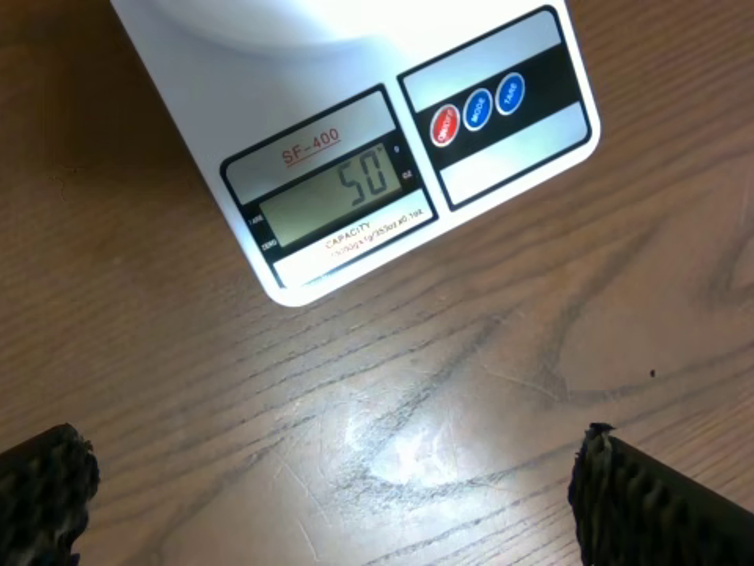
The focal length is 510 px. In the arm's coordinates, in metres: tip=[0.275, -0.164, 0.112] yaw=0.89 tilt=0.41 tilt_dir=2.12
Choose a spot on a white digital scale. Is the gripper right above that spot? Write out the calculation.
White digital scale: pixel (376, 115)
Spot straight below the gripper: (296, 343)
Error right in the image ≈ 0.026 m
Error up in the image ≈ 0.088 m
Image right, in the arm's axes = (cos(yaw), sin(yaw)) = (cos(0.89), sin(0.89)) = (0.629, 0.777)
Image up, in the arm's axes = (-sin(yaw), cos(yaw)) = (-0.777, 0.629)
Move = error right · image right + error up · image up = 0.026 · (0.629, 0.777) + 0.088 · (-0.777, 0.629) = (-0.052, 0.076) m
Goal = tip + move = (0.275, -0.164) + (-0.052, 0.076) = (0.223, -0.088) m
Distance to move = √((-0.052)² + 0.076²) = 0.092 m
Lined up (within 0.02 m)? 0.092 ≥ 0.02, so no
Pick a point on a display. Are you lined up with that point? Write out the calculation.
Display: pixel (333, 195)
Spot straight below the gripper: (296, 343)
Error right in the image ≈ 0.011 m
Error up in the image ≈ 0.059 m
Image right, in the arm's axes = (cos(yaw), sin(yaw)) = (cos(0.89), sin(0.89)) = (0.629, 0.777)
Image up, in the arm's axes = (-sin(yaw), cos(yaw)) = (-0.777, 0.629)
Move = error right · image right + error up · image up = 0.011 · (0.629, 0.777) + 0.059 · (-0.777, 0.629) = (-0.039, 0.046) m
Goal = tip + move = (0.275, -0.164) + (-0.039, 0.046) = (0.236, -0.118) m
Distance to move = √((-0.039)² + 0.046²) = 0.060 m
Lined up (within 0.02 m)? 0.060 ≥ 0.02, so no
